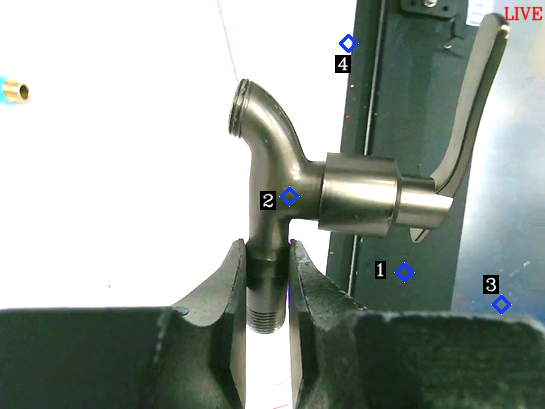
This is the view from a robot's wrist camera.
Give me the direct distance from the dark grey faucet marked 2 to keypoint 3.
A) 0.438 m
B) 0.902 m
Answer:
A
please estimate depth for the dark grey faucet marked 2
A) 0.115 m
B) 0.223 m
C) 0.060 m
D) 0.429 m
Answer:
A
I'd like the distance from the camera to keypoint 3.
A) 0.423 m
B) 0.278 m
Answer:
A
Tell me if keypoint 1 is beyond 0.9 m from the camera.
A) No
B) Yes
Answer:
A
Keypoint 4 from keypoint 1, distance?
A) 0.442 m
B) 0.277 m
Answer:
B
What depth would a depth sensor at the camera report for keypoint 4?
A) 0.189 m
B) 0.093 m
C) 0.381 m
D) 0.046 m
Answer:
C
